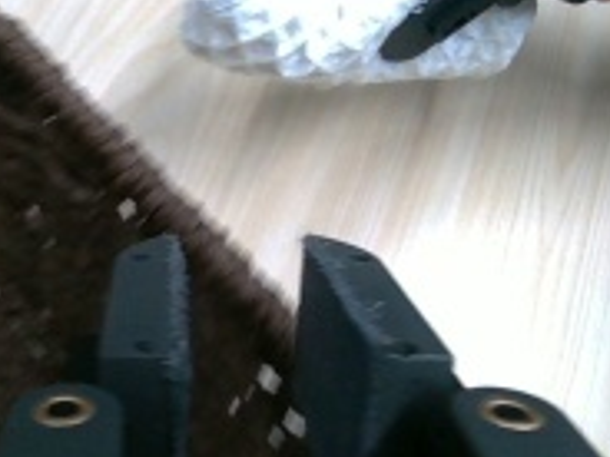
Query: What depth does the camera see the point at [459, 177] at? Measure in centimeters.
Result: 33.5
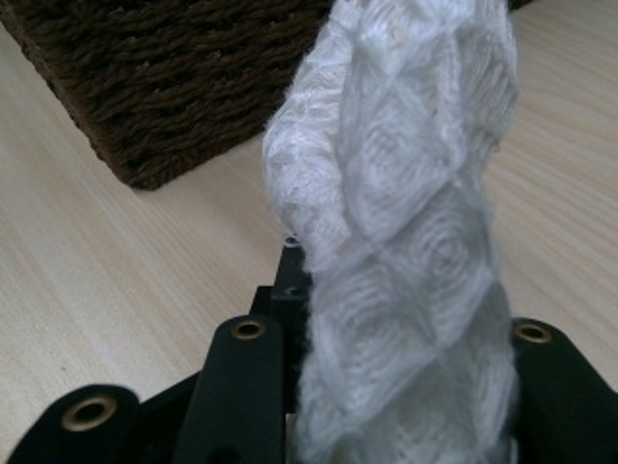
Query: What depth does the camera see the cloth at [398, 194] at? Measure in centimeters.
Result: 6.3
